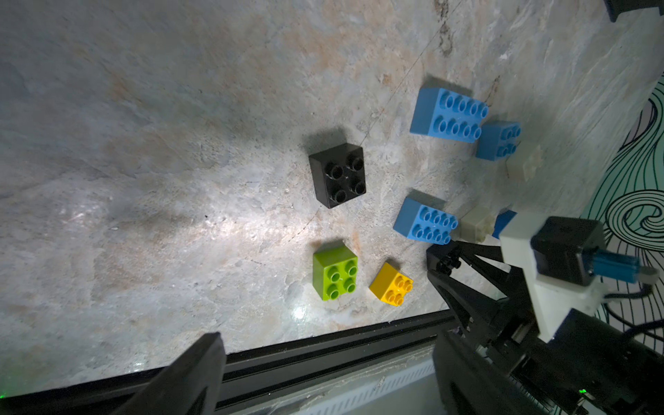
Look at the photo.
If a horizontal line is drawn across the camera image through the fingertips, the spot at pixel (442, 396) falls below it.
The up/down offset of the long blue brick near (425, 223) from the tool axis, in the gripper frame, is 20 mm down.
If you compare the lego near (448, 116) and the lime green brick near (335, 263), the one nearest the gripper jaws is the lime green brick.
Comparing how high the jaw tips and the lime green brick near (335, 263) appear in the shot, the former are lower.
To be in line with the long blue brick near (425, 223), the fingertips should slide 91 mm right.
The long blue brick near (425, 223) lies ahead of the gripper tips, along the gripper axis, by 127 mm.
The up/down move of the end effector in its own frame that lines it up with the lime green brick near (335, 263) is 26 mm down.
